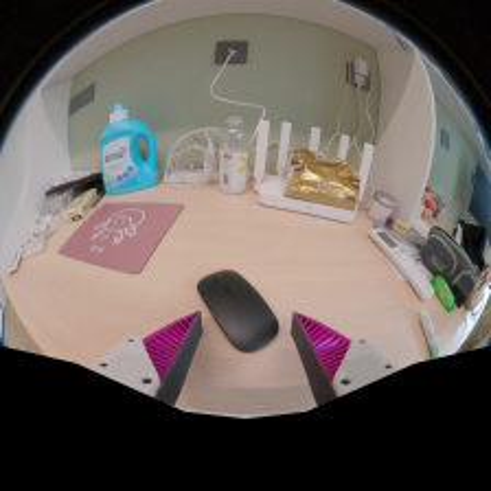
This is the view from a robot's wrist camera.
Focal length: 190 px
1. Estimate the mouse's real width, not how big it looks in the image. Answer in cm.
5.3 cm
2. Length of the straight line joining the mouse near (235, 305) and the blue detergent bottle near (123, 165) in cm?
47.6 cm
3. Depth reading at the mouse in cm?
19.1 cm
